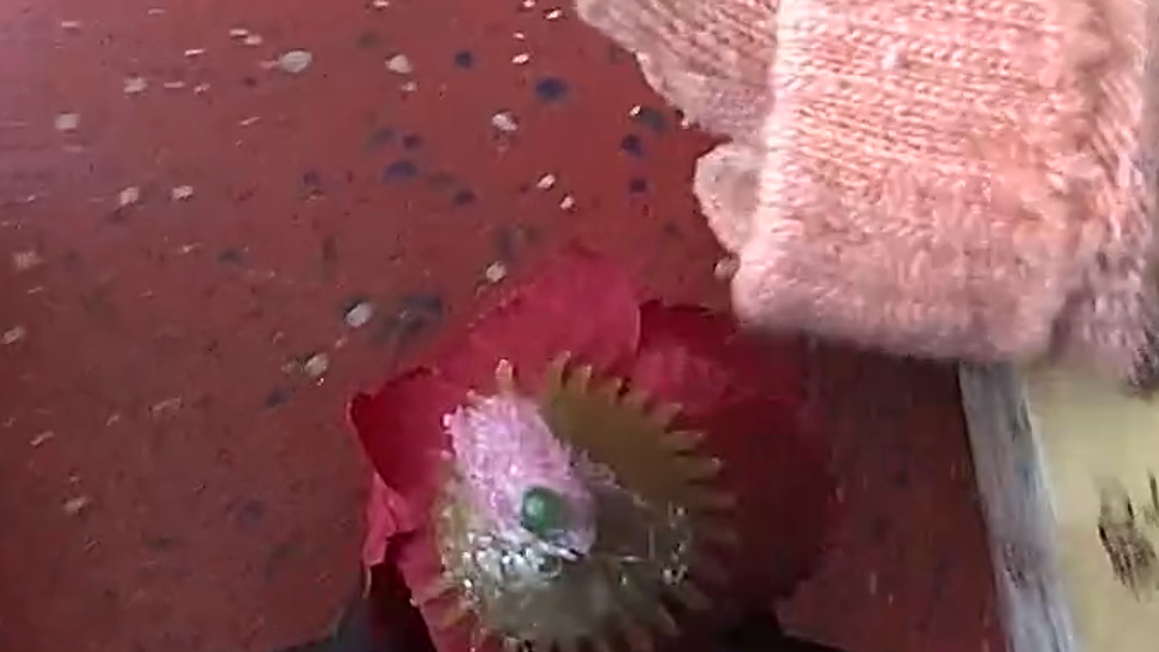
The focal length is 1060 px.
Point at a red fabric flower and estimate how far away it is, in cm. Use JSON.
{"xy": [726, 389], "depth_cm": 9.4}
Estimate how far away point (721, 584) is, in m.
0.088
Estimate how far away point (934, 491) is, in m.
0.143
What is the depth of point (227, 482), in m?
0.139
